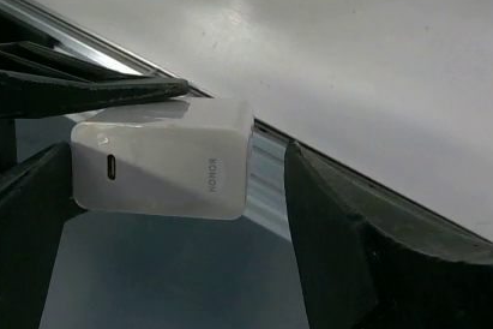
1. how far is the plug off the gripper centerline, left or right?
0.1 inches to the left.
